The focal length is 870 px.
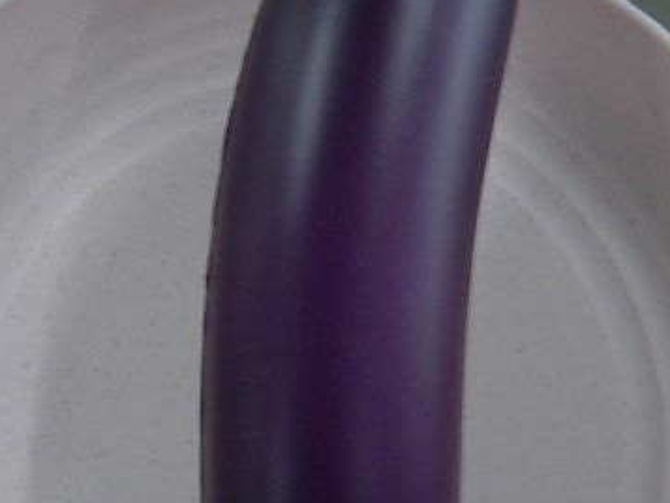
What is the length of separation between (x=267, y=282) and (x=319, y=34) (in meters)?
0.050

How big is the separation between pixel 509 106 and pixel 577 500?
0.088 metres

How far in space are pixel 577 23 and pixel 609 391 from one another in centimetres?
8.0

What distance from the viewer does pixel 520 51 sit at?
198 mm

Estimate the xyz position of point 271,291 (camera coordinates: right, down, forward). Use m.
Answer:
(-0.012, 0.007, 0.160)

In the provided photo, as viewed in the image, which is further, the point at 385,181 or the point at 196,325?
the point at 196,325

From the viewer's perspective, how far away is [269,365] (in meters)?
0.157

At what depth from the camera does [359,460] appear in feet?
0.507

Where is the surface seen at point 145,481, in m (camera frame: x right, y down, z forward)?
(-0.043, 0.052, 0.195)

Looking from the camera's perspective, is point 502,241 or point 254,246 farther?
point 502,241

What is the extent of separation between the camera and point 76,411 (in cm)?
19.6

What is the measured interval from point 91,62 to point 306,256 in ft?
0.249

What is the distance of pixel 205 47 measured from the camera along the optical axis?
20.0 cm

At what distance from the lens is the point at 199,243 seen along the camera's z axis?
0.202 metres

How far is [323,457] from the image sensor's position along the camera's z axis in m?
0.153

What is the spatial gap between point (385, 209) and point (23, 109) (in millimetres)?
89

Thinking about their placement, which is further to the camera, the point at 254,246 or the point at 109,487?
the point at 109,487

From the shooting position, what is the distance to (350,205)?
0.162 meters

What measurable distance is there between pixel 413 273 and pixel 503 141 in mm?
54

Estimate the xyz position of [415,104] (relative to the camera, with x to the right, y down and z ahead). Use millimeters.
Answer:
(15, -28, 170)

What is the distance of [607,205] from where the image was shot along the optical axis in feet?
0.656
